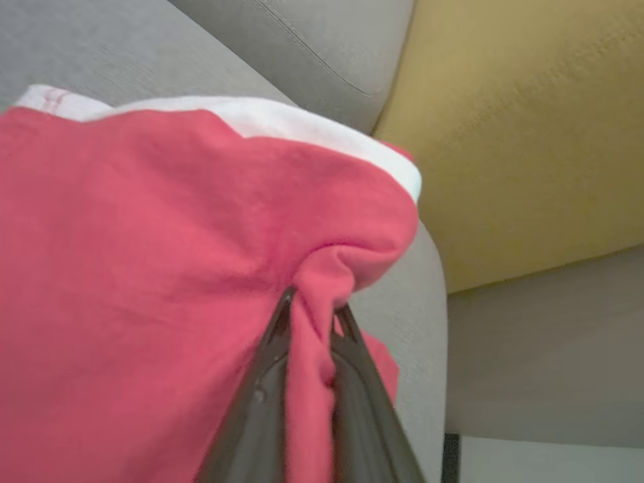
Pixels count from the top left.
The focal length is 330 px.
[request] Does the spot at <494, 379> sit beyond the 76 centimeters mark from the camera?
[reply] no
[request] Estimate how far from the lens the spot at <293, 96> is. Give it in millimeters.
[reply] 431 millimeters
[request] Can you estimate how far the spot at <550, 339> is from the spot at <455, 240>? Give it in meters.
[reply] 0.20 meters
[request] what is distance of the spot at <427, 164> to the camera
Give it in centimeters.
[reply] 42 centimeters
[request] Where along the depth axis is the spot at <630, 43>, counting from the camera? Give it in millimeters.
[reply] 290 millimeters
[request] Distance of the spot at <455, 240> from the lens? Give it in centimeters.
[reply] 48 centimeters
